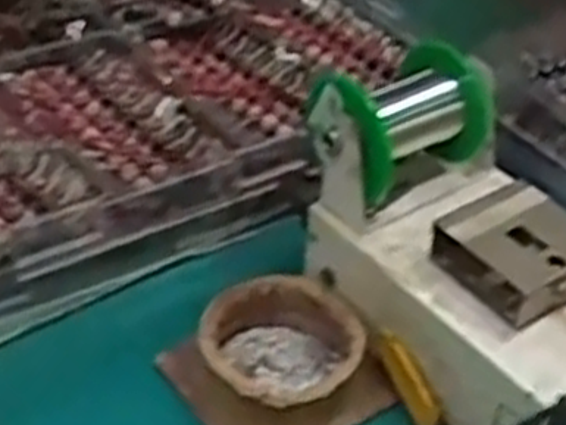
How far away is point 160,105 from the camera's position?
68.8 centimetres

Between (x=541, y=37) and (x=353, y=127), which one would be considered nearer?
(x=353, y=127)

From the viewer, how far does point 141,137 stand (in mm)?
680

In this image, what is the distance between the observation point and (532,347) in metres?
0.491

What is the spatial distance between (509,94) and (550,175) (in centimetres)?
5.8

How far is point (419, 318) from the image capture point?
20.62 inches

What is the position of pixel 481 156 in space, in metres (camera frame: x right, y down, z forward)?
(0.109, -0.031, 0.587)

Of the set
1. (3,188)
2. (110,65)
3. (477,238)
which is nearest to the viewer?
(477,238)

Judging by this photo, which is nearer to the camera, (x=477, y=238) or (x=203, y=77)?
(x=477, y=238)

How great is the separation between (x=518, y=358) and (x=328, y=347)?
124mm

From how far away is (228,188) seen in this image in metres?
0.673

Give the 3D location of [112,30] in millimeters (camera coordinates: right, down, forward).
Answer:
(-117, -125, 748)

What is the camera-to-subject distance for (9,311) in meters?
0.597

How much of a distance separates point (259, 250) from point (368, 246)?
8.7 cm

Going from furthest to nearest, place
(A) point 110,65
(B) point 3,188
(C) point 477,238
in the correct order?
(A) point 110,65
(B) point 3,188
(C) point 477,238

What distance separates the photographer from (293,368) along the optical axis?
0.565 m

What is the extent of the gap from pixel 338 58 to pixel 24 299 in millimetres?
292

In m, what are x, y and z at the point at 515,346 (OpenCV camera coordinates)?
(0.109, 0.062, 0.494)

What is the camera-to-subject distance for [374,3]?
0.798 meters

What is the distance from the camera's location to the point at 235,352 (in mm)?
577

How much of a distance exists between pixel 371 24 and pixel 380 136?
295 millimetres

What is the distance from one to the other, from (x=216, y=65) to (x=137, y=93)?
73 millimetres
